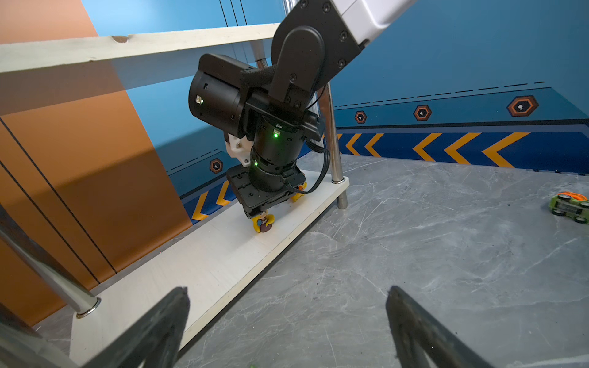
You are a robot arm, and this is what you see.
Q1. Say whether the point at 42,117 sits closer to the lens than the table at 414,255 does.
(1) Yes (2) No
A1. (2)

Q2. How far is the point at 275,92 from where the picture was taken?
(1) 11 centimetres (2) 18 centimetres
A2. (2)

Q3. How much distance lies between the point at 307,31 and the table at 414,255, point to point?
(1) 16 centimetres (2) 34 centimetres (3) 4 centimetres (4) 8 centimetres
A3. (2)

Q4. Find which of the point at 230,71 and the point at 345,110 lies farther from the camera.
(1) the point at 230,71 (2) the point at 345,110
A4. (2)

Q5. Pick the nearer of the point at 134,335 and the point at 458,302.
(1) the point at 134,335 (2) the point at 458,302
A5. (1)

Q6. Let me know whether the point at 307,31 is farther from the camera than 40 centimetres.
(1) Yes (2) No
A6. (2)

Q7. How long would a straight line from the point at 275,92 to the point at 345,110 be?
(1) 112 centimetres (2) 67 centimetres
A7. (2)

